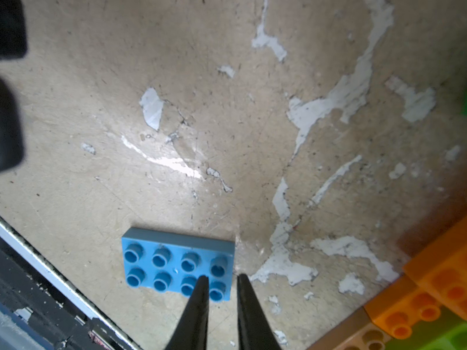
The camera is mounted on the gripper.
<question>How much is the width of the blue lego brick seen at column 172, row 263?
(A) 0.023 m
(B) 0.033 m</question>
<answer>B</answer>
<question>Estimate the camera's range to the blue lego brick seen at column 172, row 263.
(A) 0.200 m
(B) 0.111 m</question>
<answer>B</answer>
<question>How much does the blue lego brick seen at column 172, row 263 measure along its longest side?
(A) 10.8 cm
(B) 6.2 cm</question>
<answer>B</answer>
